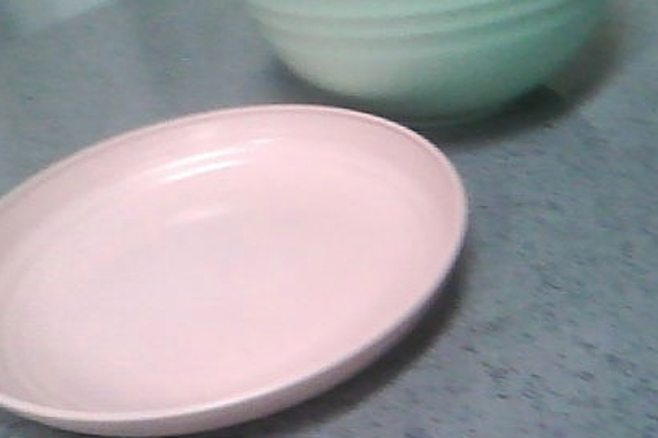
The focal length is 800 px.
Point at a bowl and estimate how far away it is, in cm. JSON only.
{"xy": [425, 41], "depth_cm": 31.8}
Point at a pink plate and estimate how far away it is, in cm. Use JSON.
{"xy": [205, 268], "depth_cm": 32.4}
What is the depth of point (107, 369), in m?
0.280
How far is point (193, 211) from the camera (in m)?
0.357
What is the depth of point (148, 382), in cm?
27.3
